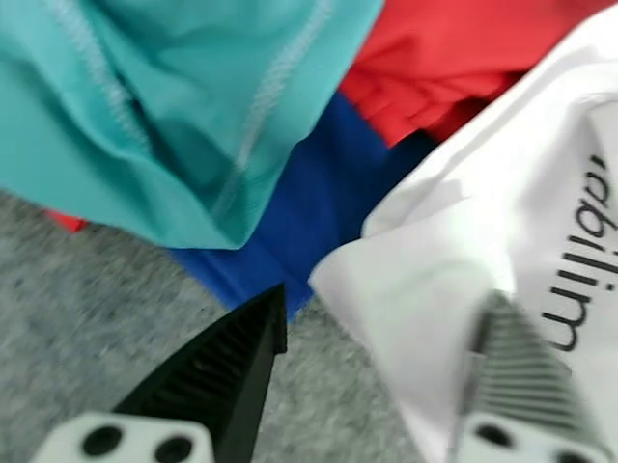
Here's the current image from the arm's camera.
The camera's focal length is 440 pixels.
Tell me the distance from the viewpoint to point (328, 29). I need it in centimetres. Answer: 11.4 centimetres.
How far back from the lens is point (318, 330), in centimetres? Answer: 14.9 centimetres.
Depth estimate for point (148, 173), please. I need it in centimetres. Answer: 12.1 centimetres.
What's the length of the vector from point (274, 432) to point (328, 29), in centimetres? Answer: 12.4 centimetres.
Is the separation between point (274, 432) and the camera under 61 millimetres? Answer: No.
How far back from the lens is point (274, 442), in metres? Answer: 0.145 metres.
